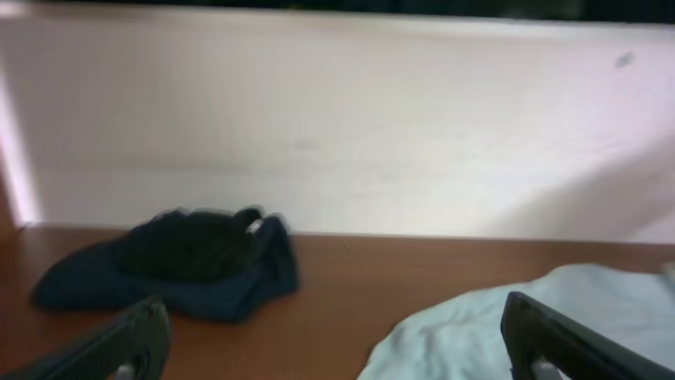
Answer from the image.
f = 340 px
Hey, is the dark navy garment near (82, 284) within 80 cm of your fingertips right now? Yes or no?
yes
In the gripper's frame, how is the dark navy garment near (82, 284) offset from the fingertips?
30.3 cm left, then 20.5 cm down, then 24.1 cm forward
